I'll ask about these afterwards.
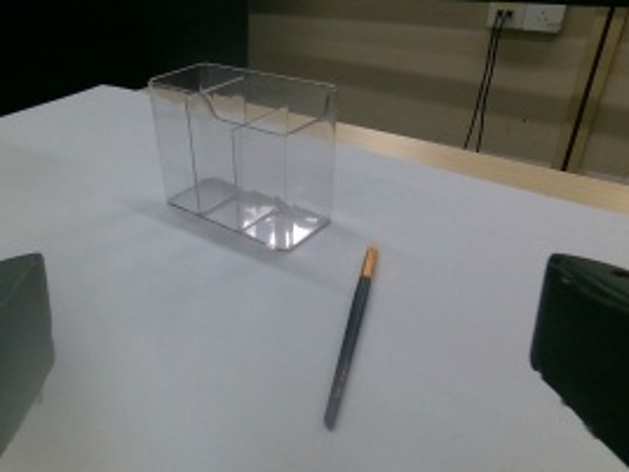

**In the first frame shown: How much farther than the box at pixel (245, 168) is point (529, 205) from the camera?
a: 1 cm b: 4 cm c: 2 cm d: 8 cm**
d

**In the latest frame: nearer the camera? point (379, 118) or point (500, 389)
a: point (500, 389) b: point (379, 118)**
a

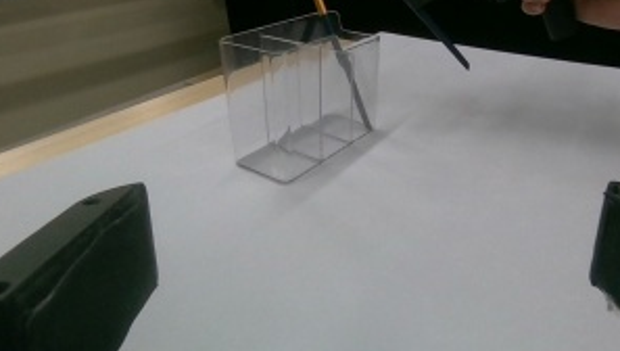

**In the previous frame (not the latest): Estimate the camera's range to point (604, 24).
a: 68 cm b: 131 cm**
b

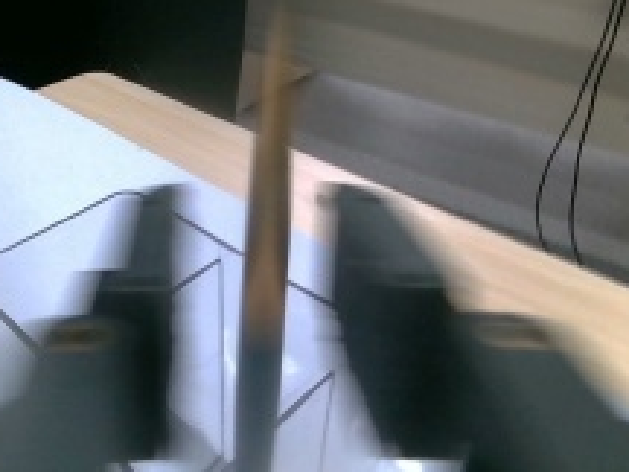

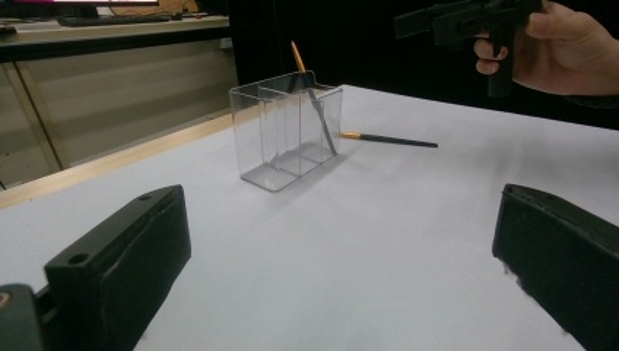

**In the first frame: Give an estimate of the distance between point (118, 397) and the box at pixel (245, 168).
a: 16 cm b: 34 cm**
a

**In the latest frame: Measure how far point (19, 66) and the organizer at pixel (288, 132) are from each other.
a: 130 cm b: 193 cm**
a

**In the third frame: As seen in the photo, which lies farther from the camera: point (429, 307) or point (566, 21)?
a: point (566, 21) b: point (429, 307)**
a

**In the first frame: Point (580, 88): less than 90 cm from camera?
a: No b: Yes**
a

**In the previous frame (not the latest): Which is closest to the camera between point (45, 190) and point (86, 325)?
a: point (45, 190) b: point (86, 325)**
b

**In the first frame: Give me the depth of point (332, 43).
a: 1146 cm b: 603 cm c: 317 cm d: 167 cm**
d

